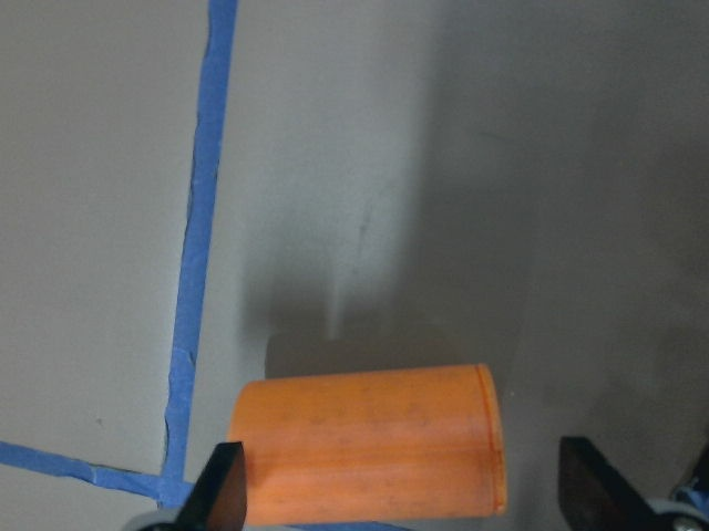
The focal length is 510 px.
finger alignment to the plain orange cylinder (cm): 0.4 to the left, then 0.9 up
